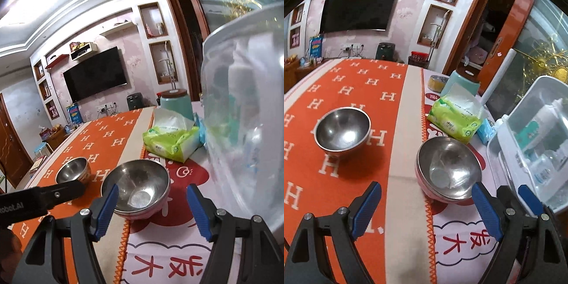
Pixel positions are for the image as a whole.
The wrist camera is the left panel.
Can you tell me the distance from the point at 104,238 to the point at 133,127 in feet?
1.49

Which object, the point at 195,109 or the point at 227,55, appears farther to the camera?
the point at 195,109

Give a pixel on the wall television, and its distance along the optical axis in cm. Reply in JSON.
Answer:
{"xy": [96, 73], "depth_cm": 182.2}

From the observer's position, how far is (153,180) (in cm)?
23.7

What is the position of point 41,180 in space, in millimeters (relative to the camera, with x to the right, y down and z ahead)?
(-427, 149, 424)

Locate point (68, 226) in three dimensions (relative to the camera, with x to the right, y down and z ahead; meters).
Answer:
(-0.048, 0.052, 0.062)

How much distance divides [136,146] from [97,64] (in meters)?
1.92

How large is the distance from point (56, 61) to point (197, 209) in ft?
8.87

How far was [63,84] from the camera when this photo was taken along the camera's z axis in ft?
6.61

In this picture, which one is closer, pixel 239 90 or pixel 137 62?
pixel 239 90

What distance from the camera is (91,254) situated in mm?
43

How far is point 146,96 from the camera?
1956mm

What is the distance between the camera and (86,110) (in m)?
2.26

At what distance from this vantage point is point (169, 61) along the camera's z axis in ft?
4.99

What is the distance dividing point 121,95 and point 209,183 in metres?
2.02

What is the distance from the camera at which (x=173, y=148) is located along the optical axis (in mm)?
306

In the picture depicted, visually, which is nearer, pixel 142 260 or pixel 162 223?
pixel 142 260

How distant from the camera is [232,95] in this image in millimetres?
163
